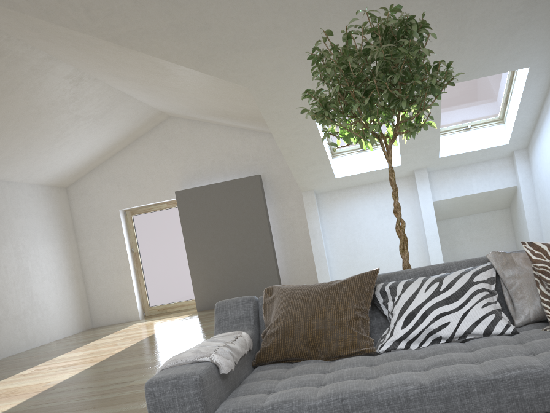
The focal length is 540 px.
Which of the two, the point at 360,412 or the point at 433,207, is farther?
the point at 433,207

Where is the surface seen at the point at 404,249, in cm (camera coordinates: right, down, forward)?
(69, 23, 284)

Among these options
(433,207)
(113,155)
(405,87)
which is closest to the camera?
(405,87)

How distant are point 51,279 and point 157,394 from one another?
8.90 metres

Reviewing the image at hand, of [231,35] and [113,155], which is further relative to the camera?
[113,155]

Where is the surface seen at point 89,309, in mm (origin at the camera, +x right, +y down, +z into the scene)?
(-3611, 2015, 10823)

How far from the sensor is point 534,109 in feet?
24.1

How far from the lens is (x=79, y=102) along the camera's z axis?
8.39 meters

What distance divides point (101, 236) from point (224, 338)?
9.17 meters

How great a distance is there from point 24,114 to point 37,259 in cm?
287

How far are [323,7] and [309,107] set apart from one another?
1.62 m

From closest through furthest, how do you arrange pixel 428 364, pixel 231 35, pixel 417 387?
1. pixel 417 387
2. pixel 428 364
3. pixel 231 35

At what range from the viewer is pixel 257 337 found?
8.11ft

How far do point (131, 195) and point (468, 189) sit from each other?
6217 mm

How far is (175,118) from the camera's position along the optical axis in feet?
34.8

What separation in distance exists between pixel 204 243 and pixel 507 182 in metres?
5.35

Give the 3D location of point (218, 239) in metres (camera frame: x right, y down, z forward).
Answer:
(-1.02, 0.60, 10.01)

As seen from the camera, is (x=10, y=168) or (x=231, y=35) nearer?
(x=231, y=35)

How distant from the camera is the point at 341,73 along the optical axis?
9.00 feet

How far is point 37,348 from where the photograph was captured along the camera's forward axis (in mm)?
8847

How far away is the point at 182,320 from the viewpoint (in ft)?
29.4

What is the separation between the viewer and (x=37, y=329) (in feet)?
30.3

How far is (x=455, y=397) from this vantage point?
1568 millimetres
